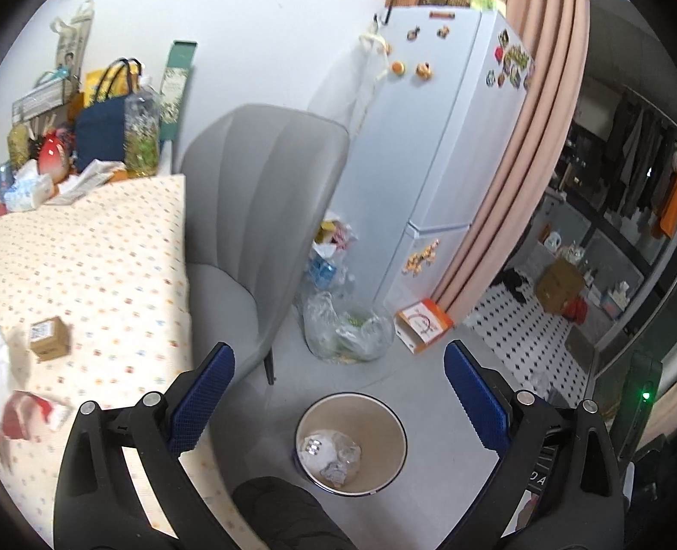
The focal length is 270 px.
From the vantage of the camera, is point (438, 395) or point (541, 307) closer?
point (438, 395)

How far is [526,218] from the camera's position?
3.075 feet

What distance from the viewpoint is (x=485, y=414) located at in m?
0.070

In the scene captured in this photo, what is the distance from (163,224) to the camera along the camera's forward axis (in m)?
0.342

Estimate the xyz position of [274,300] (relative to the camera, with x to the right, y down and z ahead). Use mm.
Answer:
(-133, 52, 536)

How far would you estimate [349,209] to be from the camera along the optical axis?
118.0cm

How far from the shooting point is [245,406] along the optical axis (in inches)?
33.12

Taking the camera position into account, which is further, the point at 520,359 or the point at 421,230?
the point at 520,359

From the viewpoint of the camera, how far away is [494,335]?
4.818 feet

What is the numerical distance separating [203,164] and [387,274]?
793mm

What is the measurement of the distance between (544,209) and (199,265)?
2.465 metres

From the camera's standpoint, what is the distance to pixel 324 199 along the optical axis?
1.483ft

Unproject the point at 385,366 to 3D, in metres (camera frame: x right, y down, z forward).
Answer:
(0.212, 0.413, 1.134)

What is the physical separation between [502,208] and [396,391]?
0.936 meters

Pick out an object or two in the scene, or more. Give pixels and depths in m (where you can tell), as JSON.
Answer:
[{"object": "grey chair", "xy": [261, 200], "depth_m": 0.589}, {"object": "small brown box", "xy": [49, 339]}, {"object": "red wrapper", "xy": [25, 418]}, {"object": "bin", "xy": [391, 428], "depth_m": 0.534}, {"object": "table", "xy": [102, 252]}]

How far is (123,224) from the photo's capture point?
12.30 inches

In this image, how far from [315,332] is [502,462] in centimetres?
101.4

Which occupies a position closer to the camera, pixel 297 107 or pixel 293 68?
pixel 293 68
